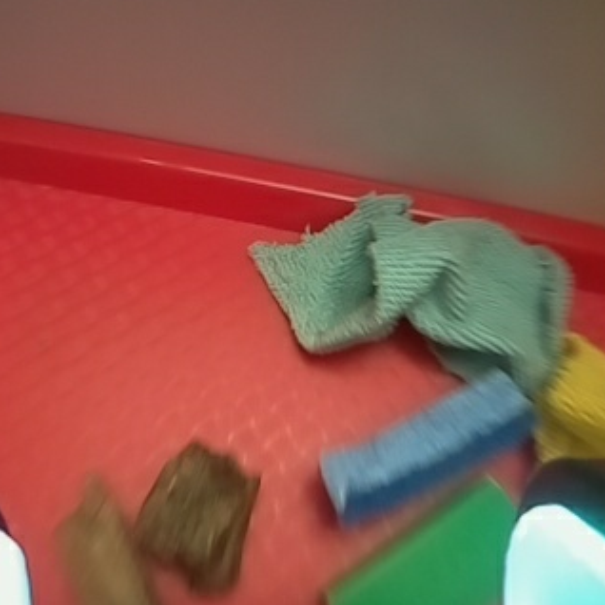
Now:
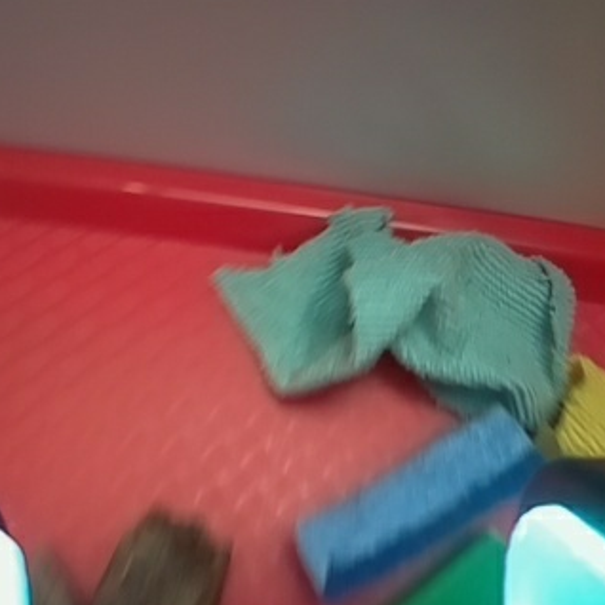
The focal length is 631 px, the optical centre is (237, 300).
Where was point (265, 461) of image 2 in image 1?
[291, 409]
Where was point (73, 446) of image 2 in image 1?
[122, 387]
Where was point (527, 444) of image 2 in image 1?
[524, 401]
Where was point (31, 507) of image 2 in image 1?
[82, 437]
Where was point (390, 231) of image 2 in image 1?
[410, 215]
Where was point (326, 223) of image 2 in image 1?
[352, 207]
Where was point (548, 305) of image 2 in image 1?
[547, 288]
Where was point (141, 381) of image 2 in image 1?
[184, 335]
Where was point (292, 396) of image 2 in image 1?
[317, 354]
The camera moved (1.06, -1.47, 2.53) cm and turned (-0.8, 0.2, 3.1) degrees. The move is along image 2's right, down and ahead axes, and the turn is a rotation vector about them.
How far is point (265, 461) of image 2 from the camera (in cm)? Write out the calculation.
Match in image 1: (291, 409)
Lens distortion: small
With the camera's turn undone = (291, 409) rotated by (0.8, -0.2, -3.1) degrees = (294, 397)
Shift in y = 397 - 461 = -64 px
Pixels from centre = 397 - 300 = 97 px
Depth = (focal length × move down - pixels from centre × move ahead) / shift = (631 × (-1.47) - 97 × 2.53) / (-64) = (-927.57 - 245.41) / (-64) = -1172.98 / (-64) = 18.3 cm
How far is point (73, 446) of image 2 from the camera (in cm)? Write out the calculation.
Match in image 1: (122, 387)
Lens distortion: small
With the camera's turn undone = (122, 387) rotated by (0.8, -0.2, -3.1) degrees = (125, 384)
Shift in y = 384 - 446 = -62 px
Pixels from centre = 384 - 300 = 84 px
Depth = (focal length × move down - pixels from centre × move ahead) / shift = (631 × (-1.47) - 84 × 2.53) / (-62) = (-927.57 - 212.52) / (-62) = -1140.09 / (-62) = 18.4 cm
